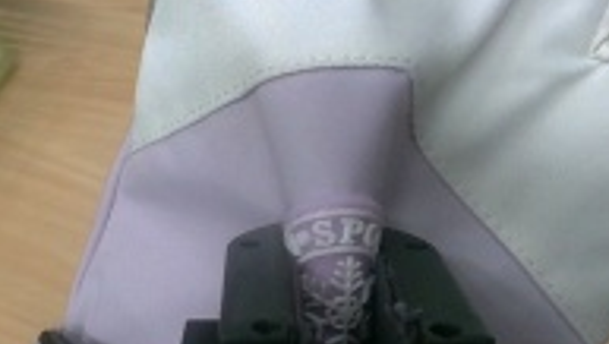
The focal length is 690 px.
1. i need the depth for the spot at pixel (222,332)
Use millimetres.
about 76 millimetres
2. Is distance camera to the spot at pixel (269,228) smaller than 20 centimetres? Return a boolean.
true
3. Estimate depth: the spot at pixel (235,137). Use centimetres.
about 11.8 centimetres
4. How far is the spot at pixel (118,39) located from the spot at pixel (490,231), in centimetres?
about 35.0 centimetres
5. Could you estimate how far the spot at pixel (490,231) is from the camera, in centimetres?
about 11.6 centimetres
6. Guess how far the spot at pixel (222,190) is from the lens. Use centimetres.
about 12.8 centimetres
